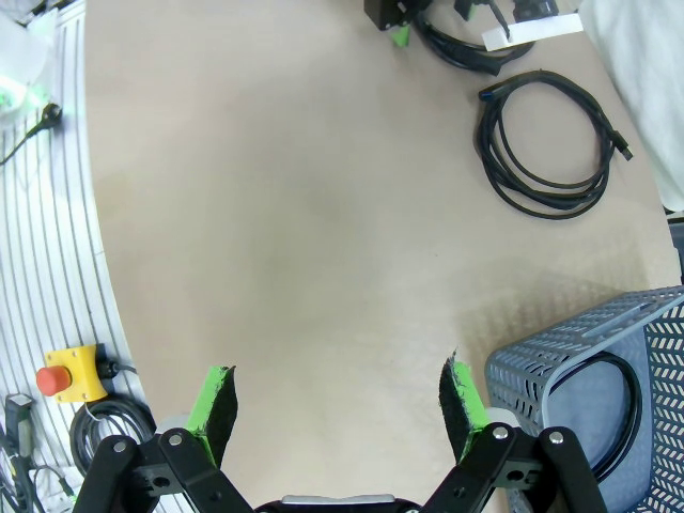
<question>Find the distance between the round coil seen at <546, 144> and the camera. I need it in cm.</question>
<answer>34.0cm</answer>
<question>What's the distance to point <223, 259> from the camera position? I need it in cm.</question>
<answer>32.7cm</answer>
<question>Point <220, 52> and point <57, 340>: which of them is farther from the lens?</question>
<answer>point <57, 340></answer>
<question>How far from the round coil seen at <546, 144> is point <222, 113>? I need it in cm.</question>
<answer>32.1cm</answer>
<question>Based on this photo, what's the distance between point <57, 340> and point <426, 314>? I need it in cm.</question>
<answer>52.0cm</answer>
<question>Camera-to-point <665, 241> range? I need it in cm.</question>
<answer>33.7cm</answer>
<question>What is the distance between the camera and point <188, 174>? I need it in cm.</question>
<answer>33.1cm</answer>
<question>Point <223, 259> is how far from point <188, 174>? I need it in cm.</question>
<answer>8.7cm</answer>
